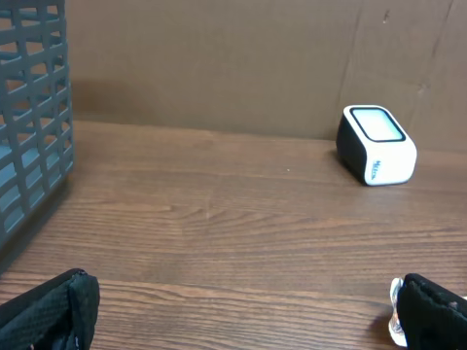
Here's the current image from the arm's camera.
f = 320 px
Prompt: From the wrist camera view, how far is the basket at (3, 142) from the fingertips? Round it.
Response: 0.28 m

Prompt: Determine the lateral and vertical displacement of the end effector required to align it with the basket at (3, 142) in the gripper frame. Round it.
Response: 0.21 m left and 0.02 m down

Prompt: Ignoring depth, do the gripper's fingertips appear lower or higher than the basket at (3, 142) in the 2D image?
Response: lower

